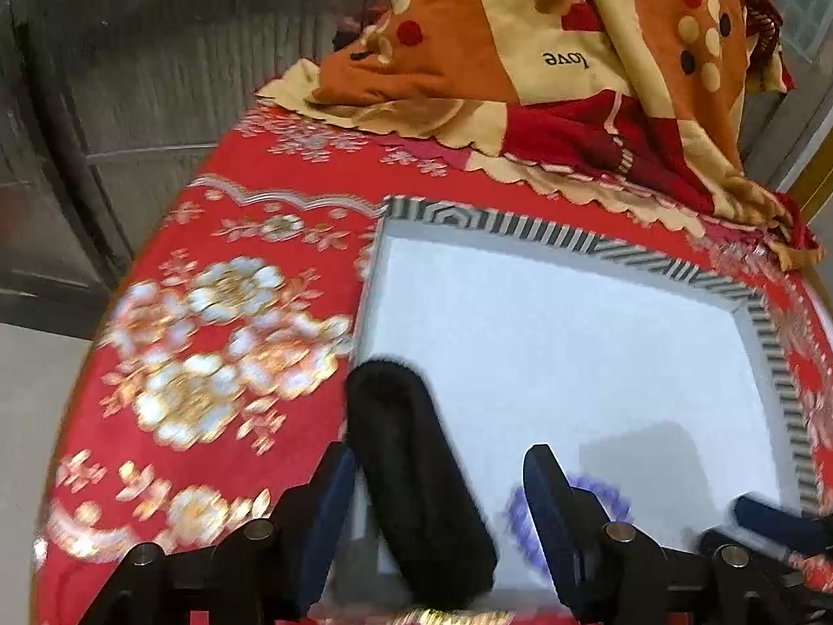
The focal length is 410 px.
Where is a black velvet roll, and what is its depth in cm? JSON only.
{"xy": [426, 511], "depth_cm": 14.4}
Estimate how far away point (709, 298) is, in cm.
29.7
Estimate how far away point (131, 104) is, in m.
0.519
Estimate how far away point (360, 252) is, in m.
0.264
